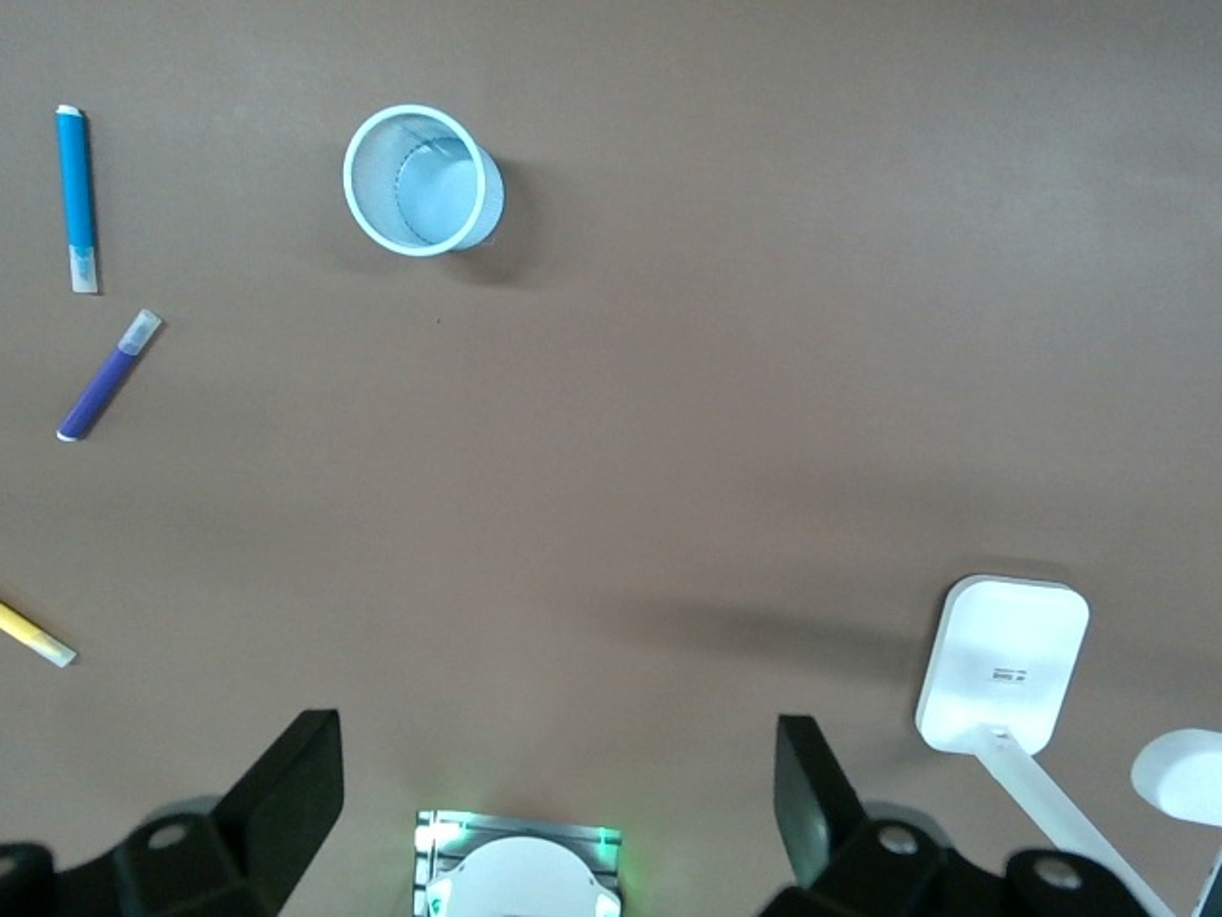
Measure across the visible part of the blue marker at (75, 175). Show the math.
Real span ≈ 13.6 cm
Edge pixels: (70, 105), (84, 293)
Span in the image = √((84 - 70)² + (293 - 105)²) = 189 px
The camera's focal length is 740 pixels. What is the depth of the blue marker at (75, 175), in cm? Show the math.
Distance = focal length · real span / span in the image = 740 · 13.6 / 189 = 53.2 cm
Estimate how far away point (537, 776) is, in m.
0.692
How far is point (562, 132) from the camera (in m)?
0.546
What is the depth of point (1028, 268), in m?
0.569
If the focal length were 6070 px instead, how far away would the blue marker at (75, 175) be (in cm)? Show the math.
Distance = focal length · real span / span in the image = 6070 · 13.6 / 189 = 436.8 cm
